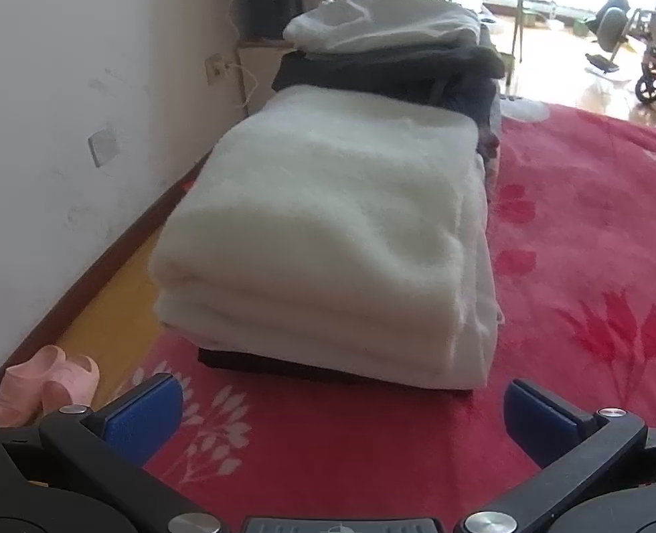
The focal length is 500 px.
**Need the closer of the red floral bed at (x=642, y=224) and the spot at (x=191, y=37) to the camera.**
red floral bed at (x=642, y=224)

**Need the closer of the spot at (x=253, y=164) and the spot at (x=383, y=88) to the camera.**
spot at (x=253, y=164)

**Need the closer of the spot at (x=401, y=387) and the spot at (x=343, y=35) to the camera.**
spot at (x=401, y=387)

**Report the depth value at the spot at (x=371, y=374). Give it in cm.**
35.7

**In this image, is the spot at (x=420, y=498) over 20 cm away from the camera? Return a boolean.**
True

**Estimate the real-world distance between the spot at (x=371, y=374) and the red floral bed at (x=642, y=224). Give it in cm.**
42.5

